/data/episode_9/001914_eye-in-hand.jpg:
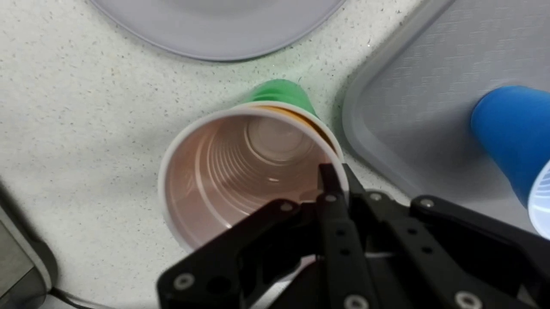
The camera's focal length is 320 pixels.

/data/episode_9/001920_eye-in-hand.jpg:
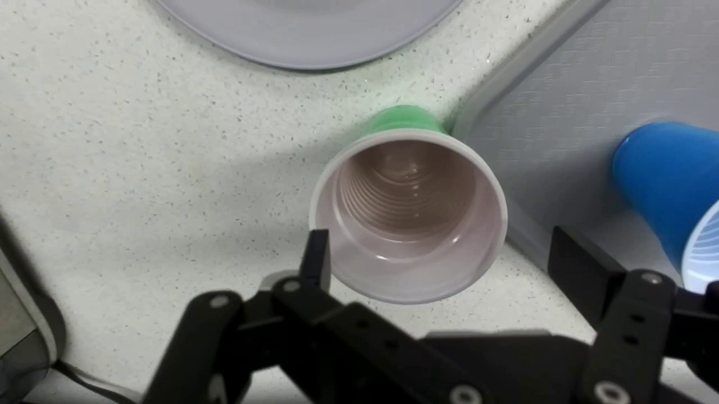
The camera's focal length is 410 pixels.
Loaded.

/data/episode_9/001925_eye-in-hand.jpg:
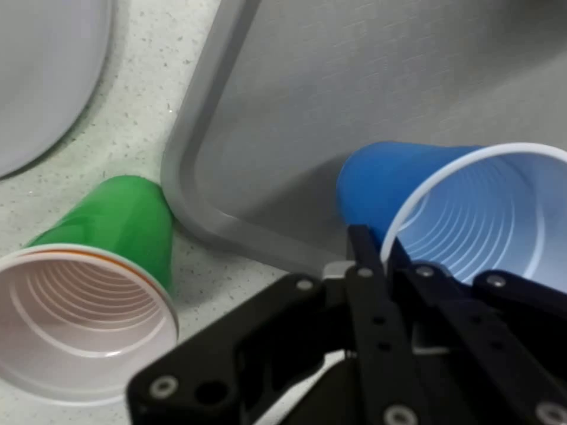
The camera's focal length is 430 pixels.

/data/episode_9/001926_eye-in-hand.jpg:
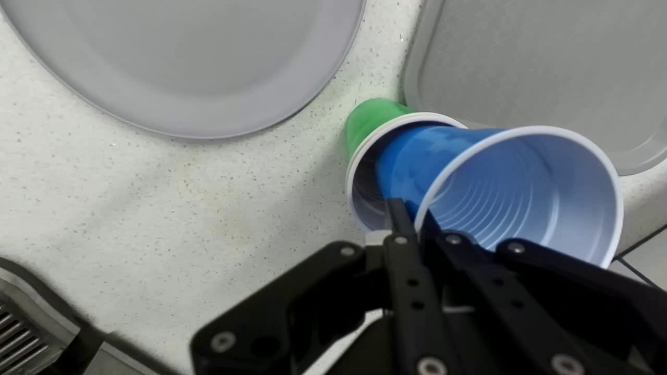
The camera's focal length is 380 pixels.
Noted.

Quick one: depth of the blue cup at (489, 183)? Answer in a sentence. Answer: I'd say 20.7 cm.
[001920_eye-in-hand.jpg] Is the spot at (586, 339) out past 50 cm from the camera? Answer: No
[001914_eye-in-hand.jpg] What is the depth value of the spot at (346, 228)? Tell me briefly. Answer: Approximately 10.0 cm.
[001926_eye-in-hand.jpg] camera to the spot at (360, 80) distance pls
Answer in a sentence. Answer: The depth is 33.8 cm.
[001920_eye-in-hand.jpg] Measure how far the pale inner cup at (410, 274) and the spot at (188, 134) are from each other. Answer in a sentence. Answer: They're about 21.0 cm apart.
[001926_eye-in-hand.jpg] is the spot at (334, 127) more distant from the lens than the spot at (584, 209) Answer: Yes
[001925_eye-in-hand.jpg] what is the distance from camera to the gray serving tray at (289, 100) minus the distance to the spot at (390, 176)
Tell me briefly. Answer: Estimated 12.0 cm.
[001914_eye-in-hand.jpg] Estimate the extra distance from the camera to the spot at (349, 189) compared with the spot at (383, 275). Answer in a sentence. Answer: I'd say 5.2 cm.
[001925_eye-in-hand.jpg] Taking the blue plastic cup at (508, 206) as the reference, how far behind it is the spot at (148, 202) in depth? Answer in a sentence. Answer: It's 8.7 cm farther away.
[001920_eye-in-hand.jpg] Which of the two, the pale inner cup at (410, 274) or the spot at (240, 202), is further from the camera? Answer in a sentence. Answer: It would be the spot at (240, 202).
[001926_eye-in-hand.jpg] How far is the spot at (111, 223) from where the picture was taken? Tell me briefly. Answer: Roughly 36.8 cm.
